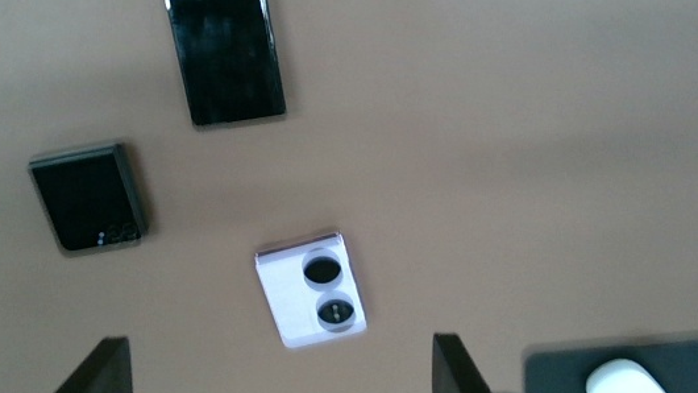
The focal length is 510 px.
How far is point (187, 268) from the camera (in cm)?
44.1
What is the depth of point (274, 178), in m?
0.42
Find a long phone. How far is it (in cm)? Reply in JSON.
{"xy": [216, 9], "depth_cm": 37.2}
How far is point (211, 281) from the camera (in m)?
0.44
